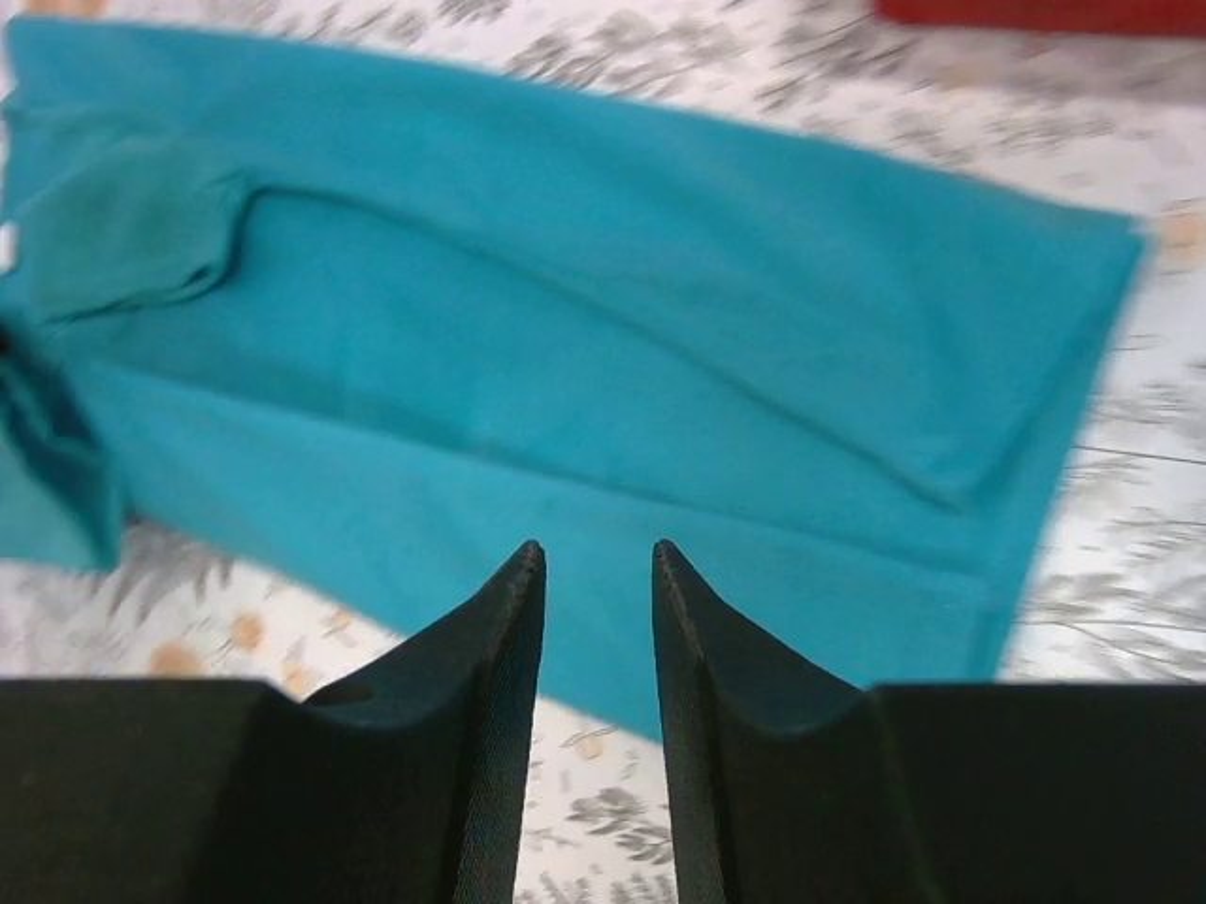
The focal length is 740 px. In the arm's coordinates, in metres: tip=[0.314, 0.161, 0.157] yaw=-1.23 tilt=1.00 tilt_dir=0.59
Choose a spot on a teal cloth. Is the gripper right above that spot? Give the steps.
Teal cloth: at (379, 321)
Spot straight below the gripper: (736, 541)
Gap right in the image ≈ -0.162 m
Gap up in the image ≈ 0.100 m
Image right, in the arm's axes = (cos(yaw), sin(yaw)) = (cos(-1.23), sin(-1.23)) = (0.334, -0.942)
Image up, in the arm's axes = (-sin(yaw), cos(yaw)) = (0.942, 0.334)
Move = gap right * image right + gap up * image up = -0.162 * (0.334, -0.942) + 0.100 * (0.942, 0.334) = (0.040, 0.186) m
New position = tip + move = (0.314, 0.161) + (0.040, 0.186) = (0.354, 0.347) m
Length of the move = sqrt(0.040^2 + 0.186^2) = 0.190 m
Lined up (within 0.02 m)? 0.190 >= 0.02, so no
